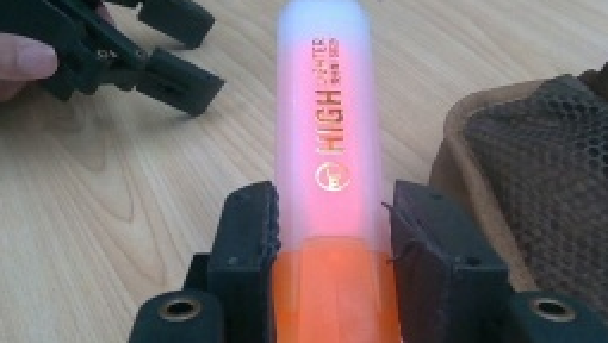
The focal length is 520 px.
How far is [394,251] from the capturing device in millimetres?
93

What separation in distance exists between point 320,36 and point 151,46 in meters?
0.22

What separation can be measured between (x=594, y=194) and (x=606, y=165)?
0.038 ft

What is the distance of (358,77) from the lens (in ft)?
0.41

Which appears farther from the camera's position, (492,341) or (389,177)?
(389,177)

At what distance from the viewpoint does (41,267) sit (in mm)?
216

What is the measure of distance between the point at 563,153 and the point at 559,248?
36 millimetres

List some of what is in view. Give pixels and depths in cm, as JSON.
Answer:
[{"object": "orange highlighter", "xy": [327, 165], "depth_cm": 10.4}]

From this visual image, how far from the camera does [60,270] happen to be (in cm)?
21.5

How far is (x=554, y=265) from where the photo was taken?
0.16 m

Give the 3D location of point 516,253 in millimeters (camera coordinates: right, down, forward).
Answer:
(66, 26, 161)

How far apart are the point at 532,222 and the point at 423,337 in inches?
3.99

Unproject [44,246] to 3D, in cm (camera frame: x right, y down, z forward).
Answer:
(-11.5, 3.3, 22.4)

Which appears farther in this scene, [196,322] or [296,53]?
[296,53]

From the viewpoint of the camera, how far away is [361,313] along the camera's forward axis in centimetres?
8.4

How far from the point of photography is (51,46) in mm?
225

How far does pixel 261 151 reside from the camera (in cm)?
25.7
